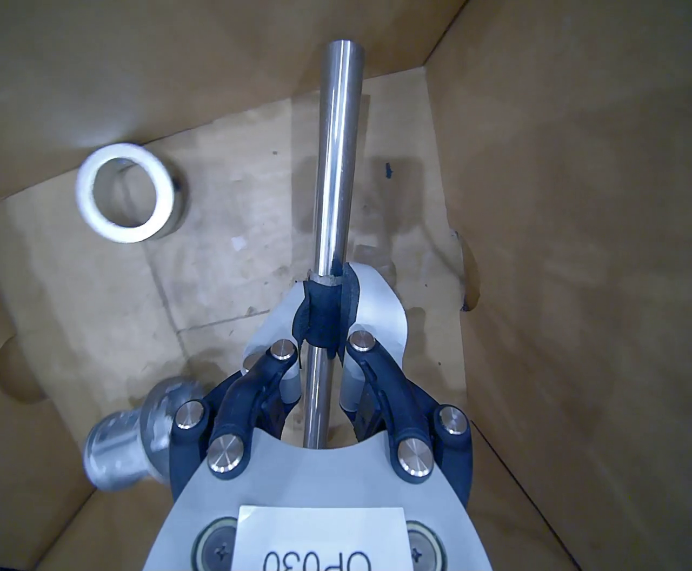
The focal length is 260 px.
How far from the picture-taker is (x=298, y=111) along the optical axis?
50.9 cm

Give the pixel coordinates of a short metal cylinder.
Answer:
[124, 444]

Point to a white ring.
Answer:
(127, 192)

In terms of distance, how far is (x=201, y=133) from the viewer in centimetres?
51.1

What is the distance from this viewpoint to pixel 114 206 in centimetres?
49.8

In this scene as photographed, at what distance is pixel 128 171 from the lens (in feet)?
1.69

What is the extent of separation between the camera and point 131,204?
52.3cm

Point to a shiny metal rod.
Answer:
[335, 161]
